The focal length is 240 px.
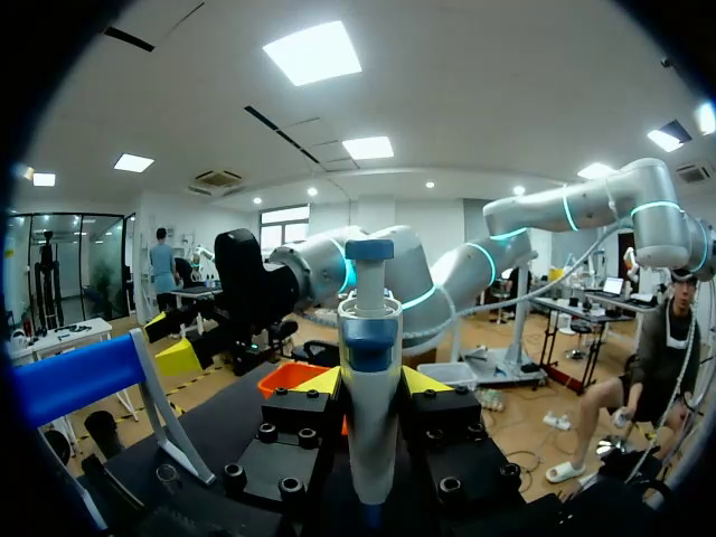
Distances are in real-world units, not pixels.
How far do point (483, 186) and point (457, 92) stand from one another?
2739mm

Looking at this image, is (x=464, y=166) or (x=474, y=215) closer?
(x=464, y=166)

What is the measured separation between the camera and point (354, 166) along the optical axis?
3.537 metres

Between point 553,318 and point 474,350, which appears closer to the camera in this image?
point 474,350

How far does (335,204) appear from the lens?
5511mm

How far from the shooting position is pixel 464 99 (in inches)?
64.25

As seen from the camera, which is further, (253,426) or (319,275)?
(253,426)

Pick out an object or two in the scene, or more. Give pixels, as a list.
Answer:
- pipette [368,323]

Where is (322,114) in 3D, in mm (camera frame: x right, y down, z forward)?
(-489, -1717, 2003)

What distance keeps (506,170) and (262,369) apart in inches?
165.78

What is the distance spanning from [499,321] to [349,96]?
164.04 inches

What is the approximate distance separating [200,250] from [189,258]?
233.0cm

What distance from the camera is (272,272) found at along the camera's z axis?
0.246 m

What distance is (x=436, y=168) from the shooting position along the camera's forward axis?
342.1cm

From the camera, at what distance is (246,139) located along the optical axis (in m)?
2.231

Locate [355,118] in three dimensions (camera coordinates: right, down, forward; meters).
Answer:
(-0.157, -1.735, 2.120)

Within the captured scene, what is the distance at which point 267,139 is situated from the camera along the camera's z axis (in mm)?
2347

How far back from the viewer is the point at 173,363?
13.1 centimetres
